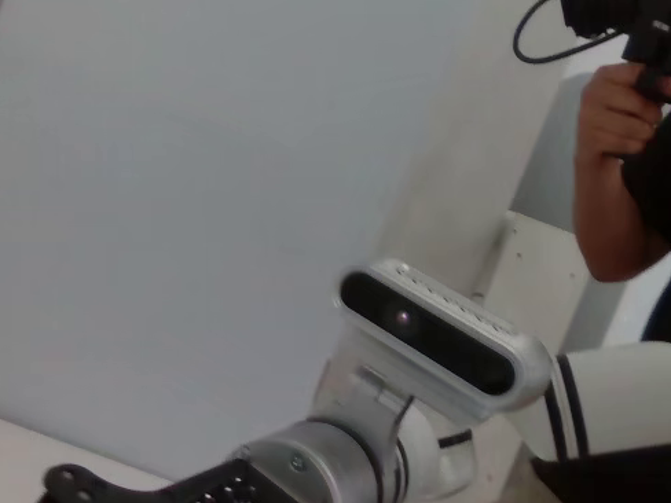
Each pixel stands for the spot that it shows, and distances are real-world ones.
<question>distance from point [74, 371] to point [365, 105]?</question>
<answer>Point [365, 105] lies at a distance from point [74, 371] of about 33.4 centimetres.</answer>
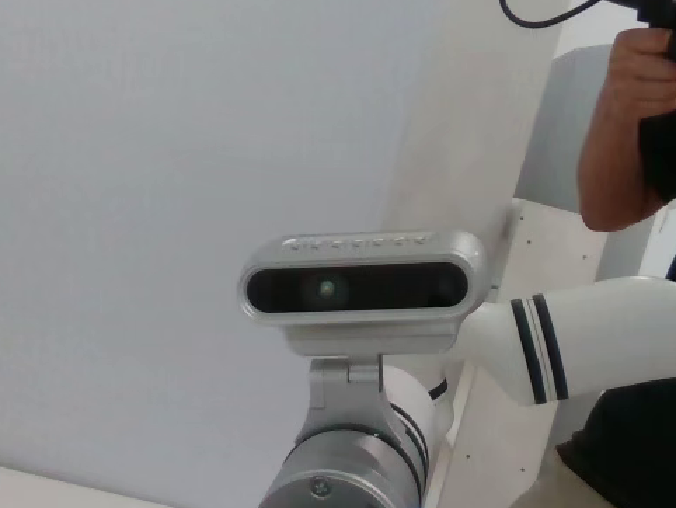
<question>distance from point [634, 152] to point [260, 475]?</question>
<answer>Point [260, 475] lies at a distance from point [634, 152] of about 44.6 centimetres.</answer>
